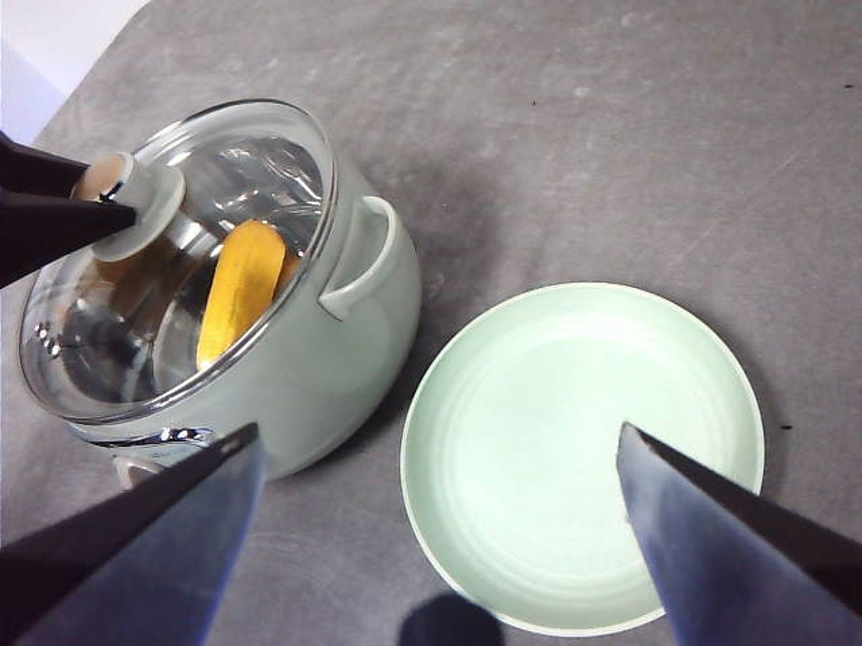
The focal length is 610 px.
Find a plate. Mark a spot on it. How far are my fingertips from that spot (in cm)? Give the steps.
Where the fingertips would meet: pixel (441, 438), depth ~ 13.4 cm
Plate: pixel (519, 409), depth ~ 38.0 cm
Forward = object depth - fingertip depth = 38.0 - 13.4 = 24.6 cm
Right of the fingertips ~ 4.9 cm
Down from the fingertips ~ 3.0 cm
Total distance = sqrt(forward**2 + right**2 + down**2) = sqrt(24.6**2 + 4.9**2 + 3.0**2) = 25.3 cm
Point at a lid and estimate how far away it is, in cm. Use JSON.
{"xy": [115, 310], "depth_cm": 43.6}
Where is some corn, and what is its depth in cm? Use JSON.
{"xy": [252, 252], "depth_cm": 43.9}
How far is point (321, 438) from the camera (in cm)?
37.9
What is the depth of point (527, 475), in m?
0.36
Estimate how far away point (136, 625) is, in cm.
5.4
